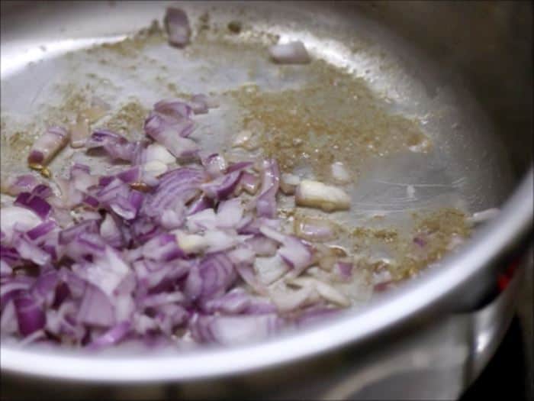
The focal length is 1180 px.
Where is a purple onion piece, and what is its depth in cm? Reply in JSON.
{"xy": [177, 27], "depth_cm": 49.2}
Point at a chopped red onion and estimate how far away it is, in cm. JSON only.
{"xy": [268, 189], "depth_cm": 42.0}
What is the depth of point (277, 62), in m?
0.48
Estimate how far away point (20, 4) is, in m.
0.49
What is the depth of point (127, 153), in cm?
43.7
